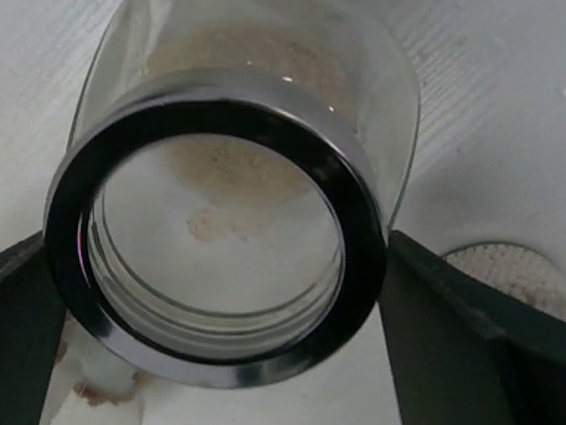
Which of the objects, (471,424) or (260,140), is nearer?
(471,424)

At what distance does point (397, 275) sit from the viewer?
129 mm

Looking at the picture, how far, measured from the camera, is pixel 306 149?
0.11 meters

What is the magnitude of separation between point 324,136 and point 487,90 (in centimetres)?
11.2

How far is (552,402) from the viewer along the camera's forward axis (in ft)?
0.21

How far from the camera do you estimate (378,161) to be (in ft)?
0.68

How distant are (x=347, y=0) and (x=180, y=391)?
0.612ft

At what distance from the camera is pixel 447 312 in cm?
9.7

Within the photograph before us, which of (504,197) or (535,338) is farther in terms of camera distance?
(504,197)

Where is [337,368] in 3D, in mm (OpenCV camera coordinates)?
(23, 68, 259)

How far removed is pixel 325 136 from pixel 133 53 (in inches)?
4.25

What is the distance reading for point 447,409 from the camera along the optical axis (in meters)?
0.10

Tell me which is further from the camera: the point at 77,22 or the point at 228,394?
the point at 228,394

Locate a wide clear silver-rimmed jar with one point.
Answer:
(240, 127)

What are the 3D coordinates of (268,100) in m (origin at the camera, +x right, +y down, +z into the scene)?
(-0.003, -0.022, 0.114)

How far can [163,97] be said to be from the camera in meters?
0.11

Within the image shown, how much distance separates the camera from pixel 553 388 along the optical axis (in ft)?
0.21
